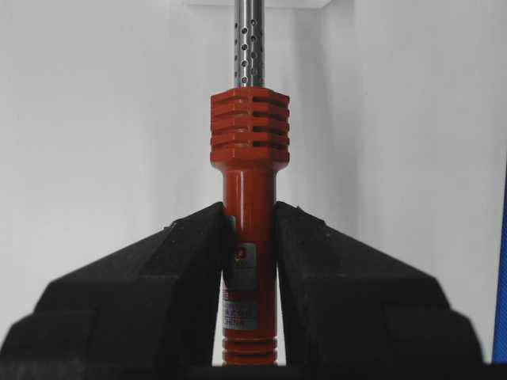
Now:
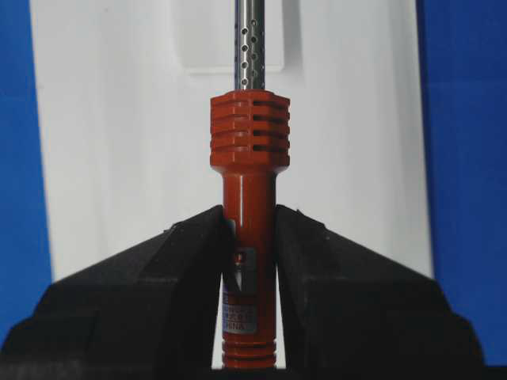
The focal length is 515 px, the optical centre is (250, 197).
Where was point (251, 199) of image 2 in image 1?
moved
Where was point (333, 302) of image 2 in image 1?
on the gripper
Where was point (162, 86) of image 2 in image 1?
[143, 19]
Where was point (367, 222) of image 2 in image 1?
[420, 224]
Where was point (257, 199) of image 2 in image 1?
moved
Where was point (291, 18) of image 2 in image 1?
out of view
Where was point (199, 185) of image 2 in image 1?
[191, 166]
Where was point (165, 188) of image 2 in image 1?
[143, 168]
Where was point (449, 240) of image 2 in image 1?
out of view
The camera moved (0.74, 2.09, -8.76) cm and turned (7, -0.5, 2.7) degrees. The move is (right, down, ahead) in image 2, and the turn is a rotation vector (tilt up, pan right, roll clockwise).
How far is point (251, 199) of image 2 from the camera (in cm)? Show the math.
Match in image 1: it moved, so can't triangulate
Depth by eye: about 15.0 cm
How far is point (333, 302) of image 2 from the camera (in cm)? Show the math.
Match in image 1: it moves with the camera, so can't triangulate
Depth by eye: about 7.8 cm
